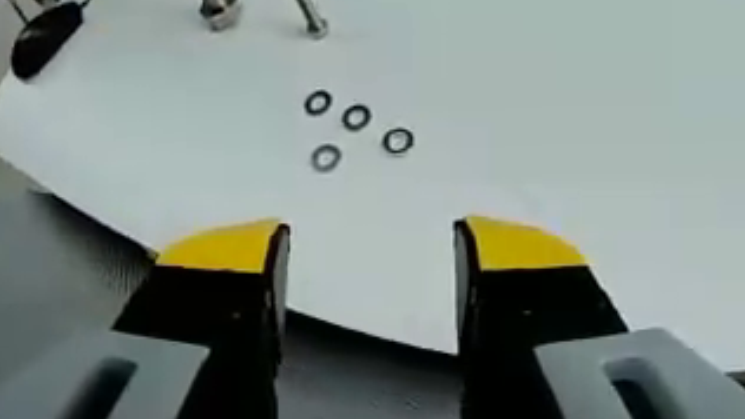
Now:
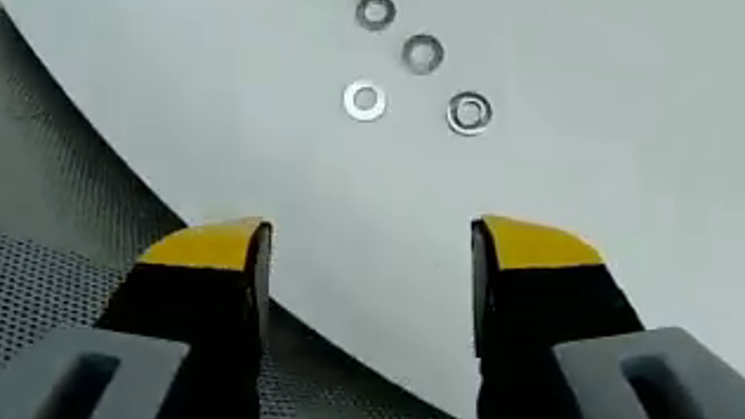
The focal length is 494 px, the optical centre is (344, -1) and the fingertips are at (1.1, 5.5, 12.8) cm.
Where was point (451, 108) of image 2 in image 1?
[384, 143]
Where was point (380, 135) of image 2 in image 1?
[340, 178]
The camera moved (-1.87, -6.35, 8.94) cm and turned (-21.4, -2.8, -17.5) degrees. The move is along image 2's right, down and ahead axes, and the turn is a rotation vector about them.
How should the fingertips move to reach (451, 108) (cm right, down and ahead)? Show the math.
Same point in image 1: (384, 143)
Lens distortion: small
With the camera's turn undone = (384, 143) rotated by (21.4, 2.8, 17.5) degrees = (390, -34)
Parallax in y = -34 − 108 = -142 px
Pixels from centre = -34 − (-1) = -33 px
Depth = (focal length × move down − pixels from centre × move ahead) ÷ parallax = (494 × (-6.35) − (-33) × 8.94) ÷ (-142) = (-3136.9 − (-295.02)) ÷ (-142) = -2841.88 ÷ (-142) = 20.0 cm
Right of the camera ≈ 4.5 cm
Down from the camera ≈ 4.6 cm
From the fingertips = (right, down, depth) − fingertips = (4.5, 4.6, 20.0) − (1.1, 5.5, 12.8) = (3.4, -0.9, 7.2) cm
Between the fingers? no
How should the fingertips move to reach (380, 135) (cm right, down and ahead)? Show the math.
Same point in image 1: (340, 178)
Lens distortion: small
With the camera's turn undone = (340, 178) rotated by (21.4, 2.8, 17.5) degrees = (340, -16)
Parallax in y = -16 − 135 = -151 px
Pixels from centre = -16 − (-1) = -15 px
Depth = (focal length × move down − pixels from centre × move ahead) ÷ parallax = (494 × (-6.35) − (-15) × 8.94) ÷ (-151) = (-3136.9 − (-134.1)) ÷ (-151) = -3002.8 ÷ (-151) = 19.9 cm
Right of the camera ≈ 1.5 cm
Down from the camera ≈ 5.7 cm
From the fingertips = (right, down, depth) − fingertips = (1.5, 5.7, 19.9) − (1.1, 5.5, 12.8) = (0.4, 0.2, 7.1) cm
Between the fingers? no
